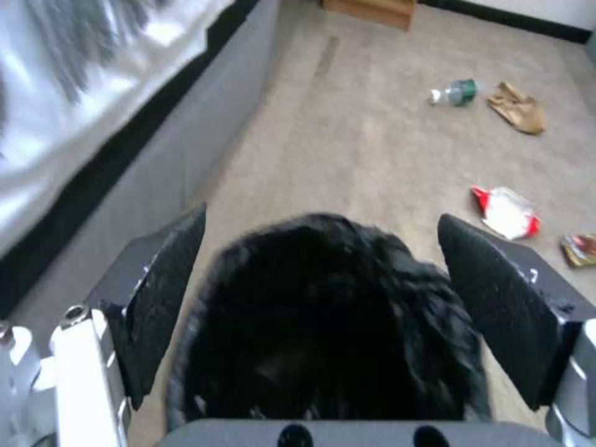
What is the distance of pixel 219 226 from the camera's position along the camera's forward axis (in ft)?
2.190

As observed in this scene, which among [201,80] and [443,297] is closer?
[443,297]

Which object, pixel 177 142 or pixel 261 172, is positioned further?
pixel 261 172

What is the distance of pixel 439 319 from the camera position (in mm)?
289

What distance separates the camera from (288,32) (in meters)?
1.212

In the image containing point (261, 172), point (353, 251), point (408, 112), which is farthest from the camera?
point (408, 112)

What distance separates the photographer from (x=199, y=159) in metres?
0.672

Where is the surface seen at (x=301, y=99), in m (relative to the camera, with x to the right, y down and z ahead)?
(0.016, -0.293, 0.965)

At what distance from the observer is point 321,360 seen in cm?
42.6

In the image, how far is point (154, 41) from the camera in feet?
1.254

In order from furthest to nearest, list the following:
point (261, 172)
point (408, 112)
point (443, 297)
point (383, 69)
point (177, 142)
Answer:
point (383, 69) > point (408, 112) > point (261, 172) > point (177, 142) > point (443, 297)

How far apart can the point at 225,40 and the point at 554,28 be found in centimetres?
162.3

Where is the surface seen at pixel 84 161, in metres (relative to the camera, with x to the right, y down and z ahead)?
(-0.250, -0.054, 0.356)

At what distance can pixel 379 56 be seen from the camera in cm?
117.5

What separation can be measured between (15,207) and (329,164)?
0.648 meters

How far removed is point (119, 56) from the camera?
0.336 metres

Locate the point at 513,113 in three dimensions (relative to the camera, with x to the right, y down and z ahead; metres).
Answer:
(0.721, -0.272, 0.998)

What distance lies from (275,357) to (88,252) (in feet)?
0.965

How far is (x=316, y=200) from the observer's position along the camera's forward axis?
73.8 cm

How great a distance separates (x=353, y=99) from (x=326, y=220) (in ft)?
2.432

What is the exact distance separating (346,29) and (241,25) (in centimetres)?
65.2

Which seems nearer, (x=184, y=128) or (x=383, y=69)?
(x=184, y=128)

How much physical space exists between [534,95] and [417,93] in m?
0.477
